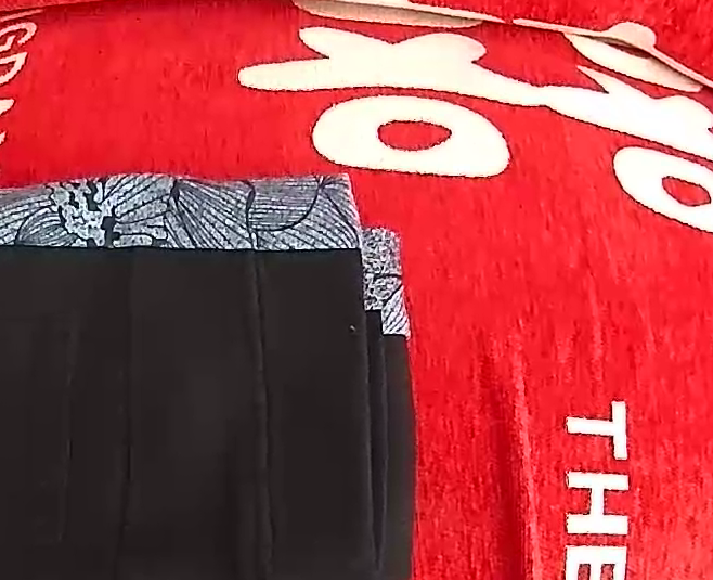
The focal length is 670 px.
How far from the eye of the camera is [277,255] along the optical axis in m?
0.28

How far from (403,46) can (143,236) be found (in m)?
0.25

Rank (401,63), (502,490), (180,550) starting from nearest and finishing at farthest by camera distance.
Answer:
(180,550)
(502,490)
(401,63)

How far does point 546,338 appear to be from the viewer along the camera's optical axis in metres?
0.36

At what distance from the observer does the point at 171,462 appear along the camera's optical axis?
0.25 m

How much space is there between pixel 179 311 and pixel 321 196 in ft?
0.26

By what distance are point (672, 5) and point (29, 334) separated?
1.455 ft

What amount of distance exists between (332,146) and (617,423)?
22.5 cm

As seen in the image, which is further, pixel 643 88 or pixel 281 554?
pixel 643 88

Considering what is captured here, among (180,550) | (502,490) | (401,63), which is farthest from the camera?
(401,63)

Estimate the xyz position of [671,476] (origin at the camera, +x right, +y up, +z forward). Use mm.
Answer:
(187, -97, 347)

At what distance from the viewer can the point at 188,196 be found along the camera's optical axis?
28.4cm

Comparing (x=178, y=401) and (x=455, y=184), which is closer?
(x=178, y=401)

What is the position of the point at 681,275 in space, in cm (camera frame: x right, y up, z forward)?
(21.2, 1.8, 40.0)

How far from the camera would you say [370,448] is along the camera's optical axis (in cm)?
26.9

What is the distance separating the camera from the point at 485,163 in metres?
0.40

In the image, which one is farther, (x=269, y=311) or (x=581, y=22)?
(x=581, y=22)

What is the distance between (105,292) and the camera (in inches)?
10.68

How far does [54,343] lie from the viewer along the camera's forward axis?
0.26 m

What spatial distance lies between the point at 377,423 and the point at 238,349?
0.213ft

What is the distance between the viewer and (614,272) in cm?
38.9

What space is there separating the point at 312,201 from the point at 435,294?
102 millimetres

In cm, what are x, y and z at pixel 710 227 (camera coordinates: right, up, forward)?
(25.0, 5.4, 42.3)
